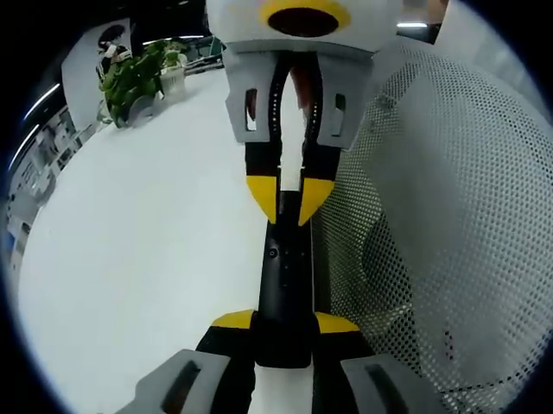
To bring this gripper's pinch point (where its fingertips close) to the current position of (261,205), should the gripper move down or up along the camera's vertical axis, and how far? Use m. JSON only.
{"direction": "up", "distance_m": 0.063}

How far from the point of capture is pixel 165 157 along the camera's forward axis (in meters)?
0.239

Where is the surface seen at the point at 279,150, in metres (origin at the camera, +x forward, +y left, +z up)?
(0.110, 0.005, 0.046)

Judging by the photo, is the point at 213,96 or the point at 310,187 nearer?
the point at 310,187

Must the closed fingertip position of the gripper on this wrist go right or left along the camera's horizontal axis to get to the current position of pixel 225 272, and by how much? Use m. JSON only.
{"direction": "left", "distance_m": 0.048}

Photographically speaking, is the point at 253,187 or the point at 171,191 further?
the point at 171,191

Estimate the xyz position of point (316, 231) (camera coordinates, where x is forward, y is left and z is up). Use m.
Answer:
(0.173, -0.029, -0.008)

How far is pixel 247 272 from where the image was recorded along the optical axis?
143 mm

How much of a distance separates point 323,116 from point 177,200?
180mm

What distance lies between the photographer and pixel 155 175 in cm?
21.3

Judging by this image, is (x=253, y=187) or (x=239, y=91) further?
(x=253, y=187)

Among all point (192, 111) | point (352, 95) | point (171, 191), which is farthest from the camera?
point (192, 111)

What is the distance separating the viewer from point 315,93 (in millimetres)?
88

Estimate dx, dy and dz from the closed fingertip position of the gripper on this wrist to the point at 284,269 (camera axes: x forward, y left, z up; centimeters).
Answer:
(0.5, -0.1, 1.7)

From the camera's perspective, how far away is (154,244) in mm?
152

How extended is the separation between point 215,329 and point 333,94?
5.48 inches

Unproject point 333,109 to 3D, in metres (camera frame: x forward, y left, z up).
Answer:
(0.089, -0.027, 0.066)

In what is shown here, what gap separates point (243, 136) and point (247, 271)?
0.336ft

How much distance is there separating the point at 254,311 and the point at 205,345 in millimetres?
46

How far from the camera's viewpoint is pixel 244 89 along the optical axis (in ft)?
0.272

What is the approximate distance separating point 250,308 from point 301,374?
2.58 inches

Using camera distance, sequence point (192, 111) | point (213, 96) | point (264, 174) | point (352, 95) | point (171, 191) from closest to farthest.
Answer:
point (352, 95) < point (264, 174) < point (171, 191) < point (192, 111) < point (213, 96)

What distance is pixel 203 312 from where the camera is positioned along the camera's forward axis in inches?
4.77

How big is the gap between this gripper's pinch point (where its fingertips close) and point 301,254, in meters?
0.032

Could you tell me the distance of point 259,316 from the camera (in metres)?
0.112

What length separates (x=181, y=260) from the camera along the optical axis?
5.73 inches

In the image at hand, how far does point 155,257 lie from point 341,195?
20.3 cm
